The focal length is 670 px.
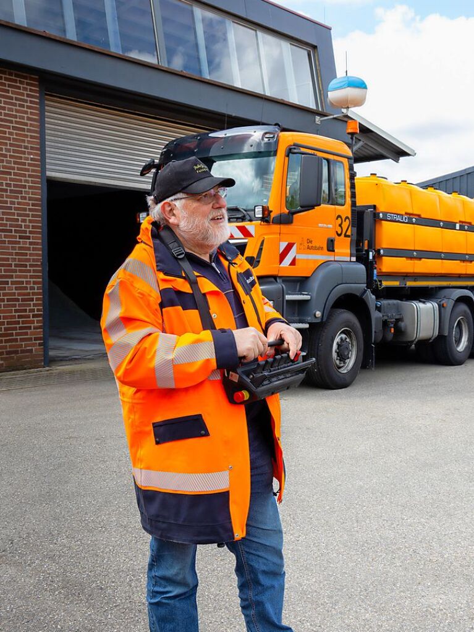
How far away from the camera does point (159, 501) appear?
2.17 meters

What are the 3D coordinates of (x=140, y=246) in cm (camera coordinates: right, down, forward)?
(-33, -24, 231)

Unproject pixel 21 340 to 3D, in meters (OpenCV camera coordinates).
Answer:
(-3.13, 0.36, 9.67)

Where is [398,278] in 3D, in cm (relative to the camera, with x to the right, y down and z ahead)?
(234, -55, 968)

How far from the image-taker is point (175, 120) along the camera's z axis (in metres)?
12.0

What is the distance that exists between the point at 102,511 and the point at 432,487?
7.30ft

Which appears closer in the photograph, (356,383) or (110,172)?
(356,383)

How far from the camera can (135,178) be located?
1162 centimetres

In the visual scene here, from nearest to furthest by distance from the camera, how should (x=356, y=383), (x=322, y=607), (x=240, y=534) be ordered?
(x=240, y=534)
(x=322, y=607)
(x=356, y=383)

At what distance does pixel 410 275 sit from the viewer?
989cm

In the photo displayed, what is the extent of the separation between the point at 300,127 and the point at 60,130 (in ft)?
17.3

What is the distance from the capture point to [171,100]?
1133cm

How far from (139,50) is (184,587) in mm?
10421

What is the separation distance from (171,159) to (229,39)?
567 centimetres

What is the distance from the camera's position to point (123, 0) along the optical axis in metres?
10.9

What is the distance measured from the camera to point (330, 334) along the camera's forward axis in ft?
26.5

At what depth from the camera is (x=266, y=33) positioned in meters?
13.4

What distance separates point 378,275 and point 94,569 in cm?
675

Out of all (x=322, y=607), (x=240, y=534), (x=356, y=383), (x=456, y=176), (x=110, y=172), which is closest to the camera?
(x=240, y=534)

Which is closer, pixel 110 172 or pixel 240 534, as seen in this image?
pixel 240 534

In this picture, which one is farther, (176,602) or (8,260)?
(8,260)

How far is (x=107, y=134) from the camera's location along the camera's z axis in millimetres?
11047

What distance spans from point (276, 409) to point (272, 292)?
4993mm
